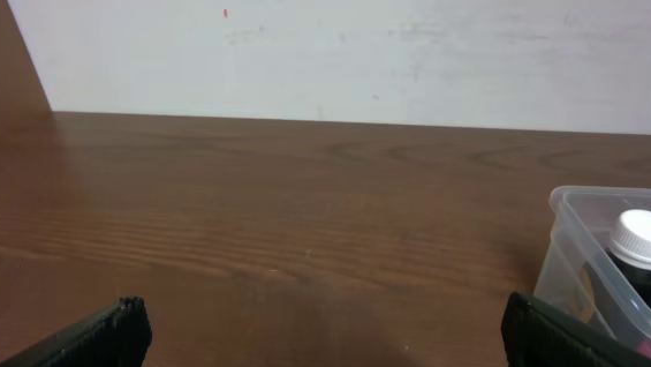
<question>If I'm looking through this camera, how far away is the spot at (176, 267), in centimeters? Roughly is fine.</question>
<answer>34</answer>
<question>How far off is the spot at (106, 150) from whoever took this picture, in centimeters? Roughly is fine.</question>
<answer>54</answer>
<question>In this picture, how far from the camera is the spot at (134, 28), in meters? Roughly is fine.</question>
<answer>0.57</answer>
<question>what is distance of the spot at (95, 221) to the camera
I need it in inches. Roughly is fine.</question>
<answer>16</answer>
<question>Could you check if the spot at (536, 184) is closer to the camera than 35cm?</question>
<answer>no</answer>
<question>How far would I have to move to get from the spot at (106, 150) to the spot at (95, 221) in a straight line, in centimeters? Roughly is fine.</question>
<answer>18</answer>
